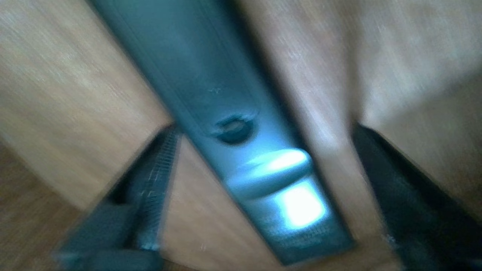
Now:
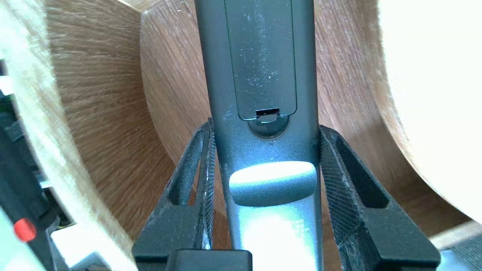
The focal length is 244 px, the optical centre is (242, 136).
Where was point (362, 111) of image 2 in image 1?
[400, 75]
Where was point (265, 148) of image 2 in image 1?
moved
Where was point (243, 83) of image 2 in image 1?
moved
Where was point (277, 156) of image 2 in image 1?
moved
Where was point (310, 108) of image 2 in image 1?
moved
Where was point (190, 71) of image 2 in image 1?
[40, 55]
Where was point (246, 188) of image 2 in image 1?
moved
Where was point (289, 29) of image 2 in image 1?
moved
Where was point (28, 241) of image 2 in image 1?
out of view
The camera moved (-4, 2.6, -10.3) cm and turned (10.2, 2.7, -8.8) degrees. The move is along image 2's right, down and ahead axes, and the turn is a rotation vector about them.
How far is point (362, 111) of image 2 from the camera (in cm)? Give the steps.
Same point in image 1: (400, 75)
Lens distortion: small
With the camera's turn undone = (400, 75) rotated by (-10.2, -2.7, 8.8) degrees = (385, 143)
Disparity in y = 143 − 111 = 32 px
Pixels from centre = 143 − 136 = 7 px
Depth = (focal length × move down − pixels from centre × move ahead) / disparity = (244 × 2.6 − 7 × (-10.3)) / 32 = (634.4 − (-72.1)) / 32 = 706.5 / 32 = 22.1 cm
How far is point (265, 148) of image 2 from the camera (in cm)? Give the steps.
Same point in image 1: it moved, so can't triangulate
Depth ≈ 10.2 cm
